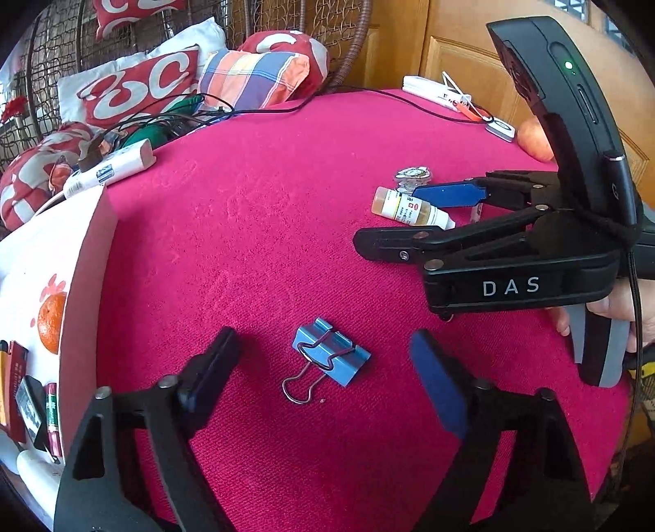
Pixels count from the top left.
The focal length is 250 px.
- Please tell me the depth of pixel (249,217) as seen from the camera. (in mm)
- 173mm
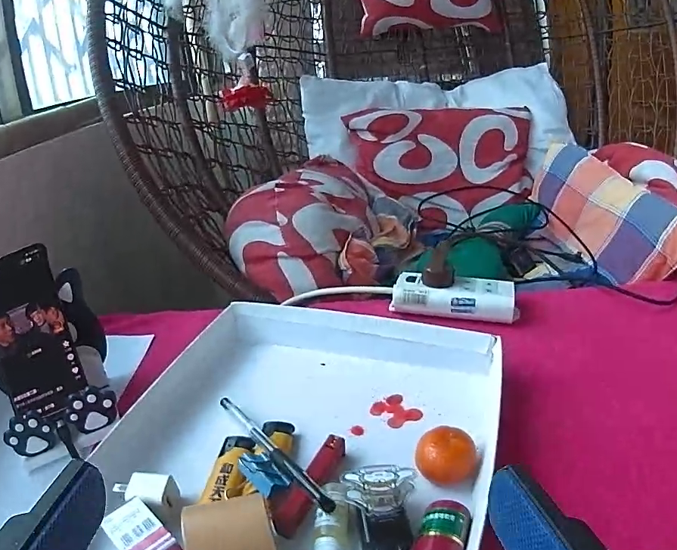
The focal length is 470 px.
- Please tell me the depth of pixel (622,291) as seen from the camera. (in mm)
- 445mm
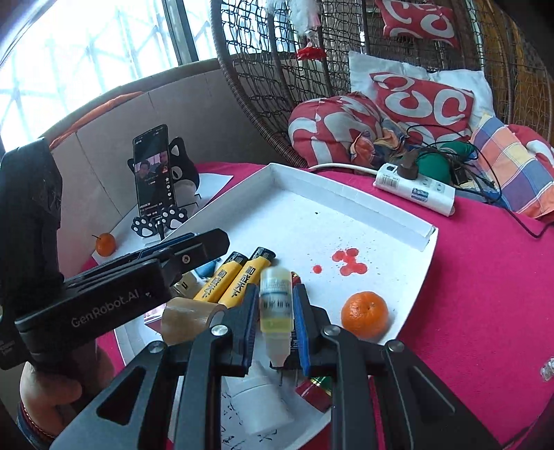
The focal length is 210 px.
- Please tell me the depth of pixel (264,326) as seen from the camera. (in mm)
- 104mm
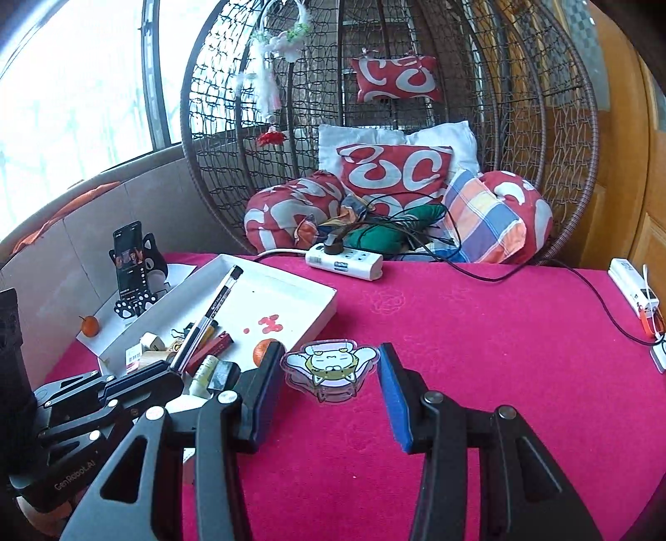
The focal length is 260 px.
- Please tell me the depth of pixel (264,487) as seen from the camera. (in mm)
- 175mm
